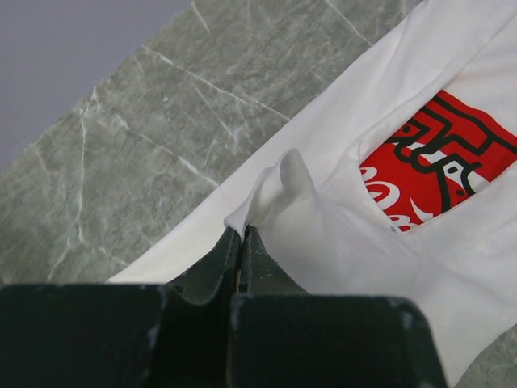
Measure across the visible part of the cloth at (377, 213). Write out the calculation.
True span ≈ 27.2 cm
Edge pixels: (293, 118), (491, 341)
Span in the image = √((491 - 293)² + (341 - 118)²) = 298 px
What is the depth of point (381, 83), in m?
0.343
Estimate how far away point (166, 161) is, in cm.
36.4
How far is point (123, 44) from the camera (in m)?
0.408
